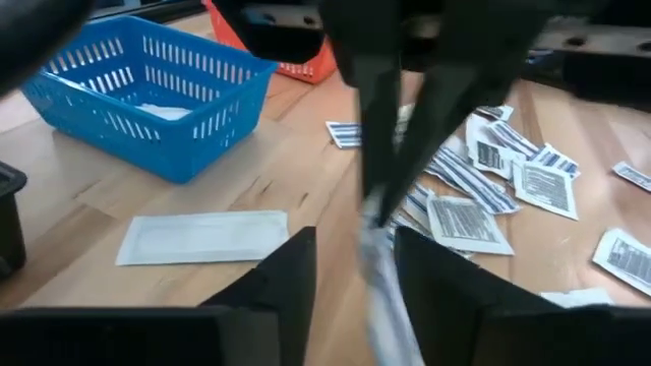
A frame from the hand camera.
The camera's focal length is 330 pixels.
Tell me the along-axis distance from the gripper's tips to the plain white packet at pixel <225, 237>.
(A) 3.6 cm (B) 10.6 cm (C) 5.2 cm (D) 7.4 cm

D

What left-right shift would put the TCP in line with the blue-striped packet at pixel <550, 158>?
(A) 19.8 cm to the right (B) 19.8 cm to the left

A

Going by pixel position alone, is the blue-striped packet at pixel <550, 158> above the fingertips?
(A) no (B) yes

B

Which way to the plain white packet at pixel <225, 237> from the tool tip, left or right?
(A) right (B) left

B

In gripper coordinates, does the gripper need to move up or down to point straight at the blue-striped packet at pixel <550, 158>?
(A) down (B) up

A

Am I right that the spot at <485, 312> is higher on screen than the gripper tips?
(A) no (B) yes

A

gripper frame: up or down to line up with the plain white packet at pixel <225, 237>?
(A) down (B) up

A

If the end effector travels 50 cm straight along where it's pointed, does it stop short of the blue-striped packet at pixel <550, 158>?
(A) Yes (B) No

B

